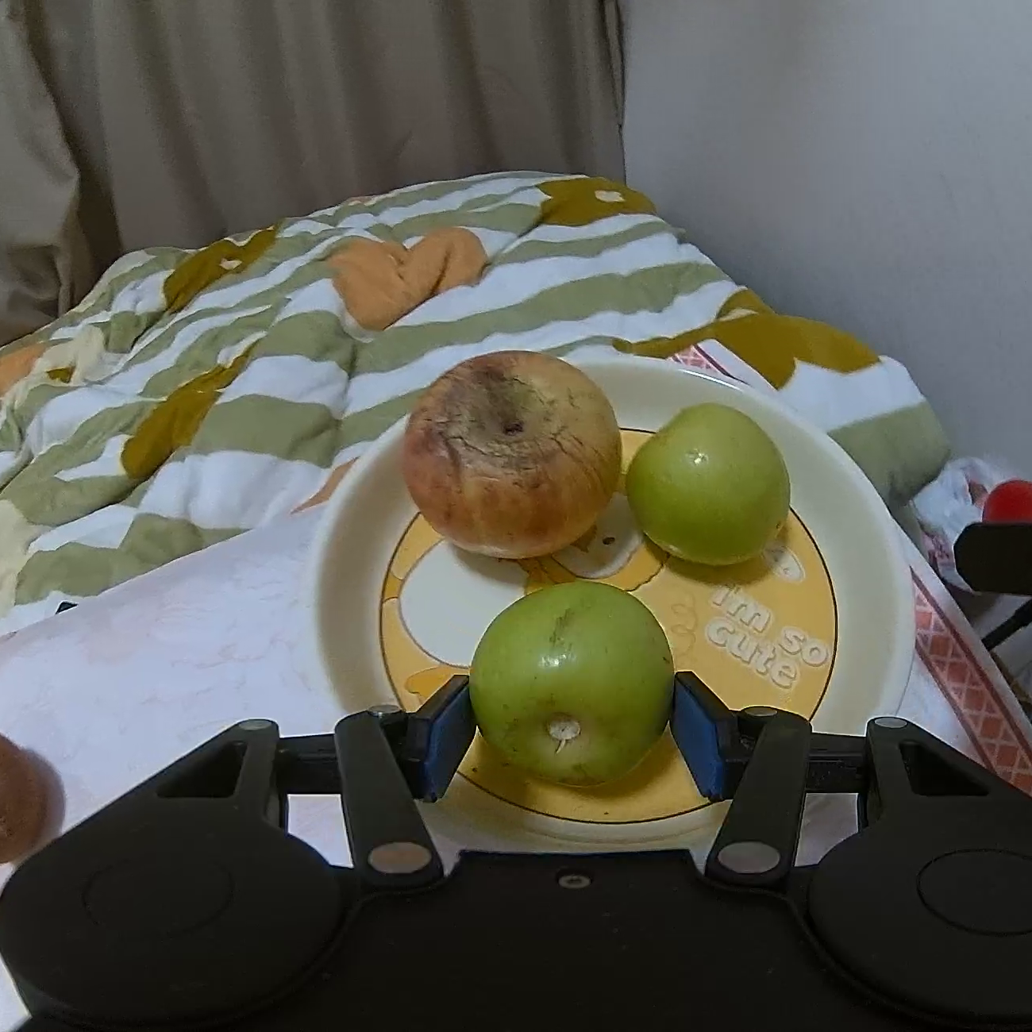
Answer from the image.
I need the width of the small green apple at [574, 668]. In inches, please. Just about 1.8 inches.
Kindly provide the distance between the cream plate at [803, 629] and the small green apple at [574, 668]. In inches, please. They're about 4.2 inches apart.
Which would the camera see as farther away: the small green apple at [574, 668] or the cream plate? Looks like the cream plate.
